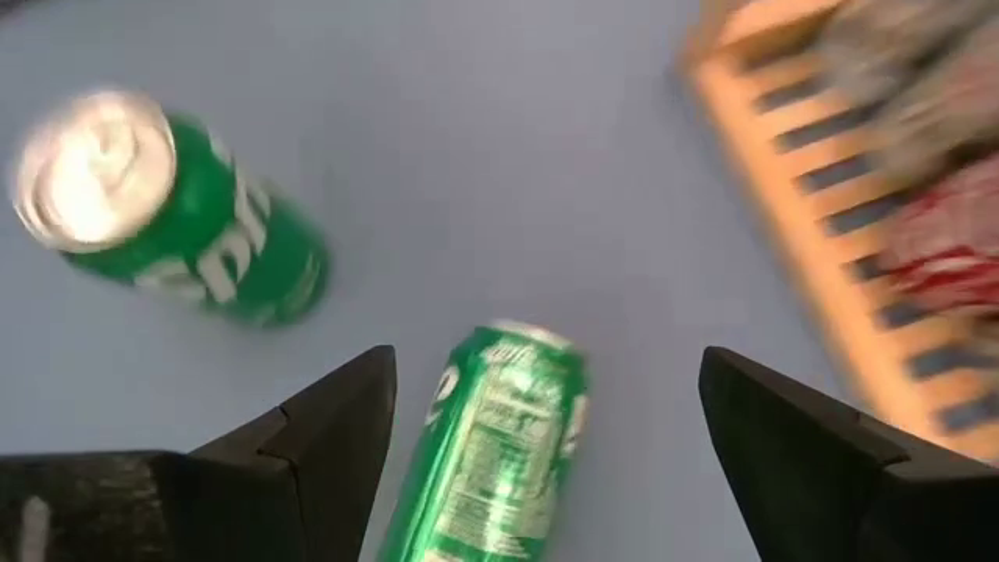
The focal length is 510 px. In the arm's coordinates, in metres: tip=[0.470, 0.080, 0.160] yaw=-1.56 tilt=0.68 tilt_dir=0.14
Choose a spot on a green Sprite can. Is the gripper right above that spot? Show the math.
Green Sprite can: at (136, 200)
Spot straight below the gripper: (555, 416)
Offset right in the picture ~ -0.136 m
Offset up in the picture ~ 0.061 m
Picture right, in the arm's axes = (cos(yaw), sin(yaw)) = (cos(-1.56), sin(-1.56)) = (0.011, -1.000)
Picture up, in the arm's axes = (-sin(yaw), cos(yaw)) = (1.000, 0.011)
Move = offset right * picture right + offset up * picture up = -0.136 * (0.011, -1.000) + 0.061 * (1.000, 0.011) = (0.060, 0.137) m
Goal = tip + move = (0.470, 0.080) + (0.060, 0.137) = (0.530, 0.217) m
Length of the move = sqrt(0.060**2 + 0.137**2) = 0.150 m
Lined up (within 0.02 m)? 0.150 >= 0.02, so no
